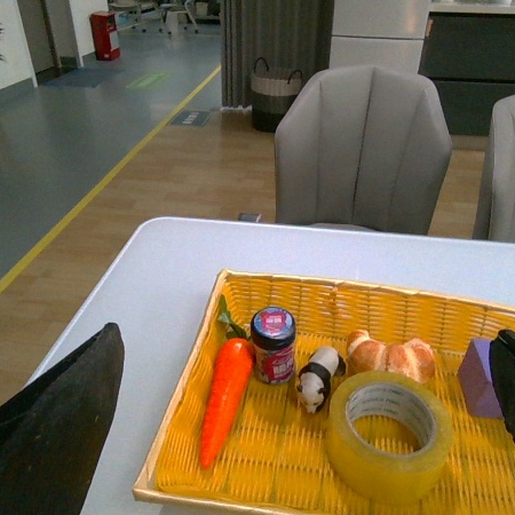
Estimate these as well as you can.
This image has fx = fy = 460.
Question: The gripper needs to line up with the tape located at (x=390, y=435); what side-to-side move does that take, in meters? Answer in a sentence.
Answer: To line the gripper up with the tape located at (x=390, y=435), it needs to move 0.124 meters to the right.

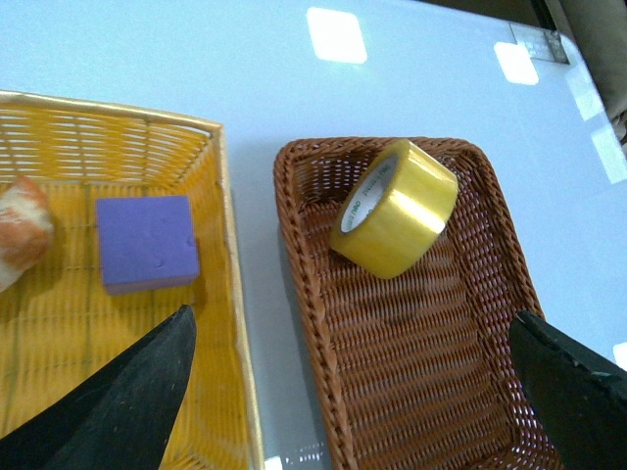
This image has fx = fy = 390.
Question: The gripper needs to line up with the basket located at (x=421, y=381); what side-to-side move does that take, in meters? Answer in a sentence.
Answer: To line the gripper up with the basket located at (x=421, y=381), it needs to move 0.096 meters to the right.

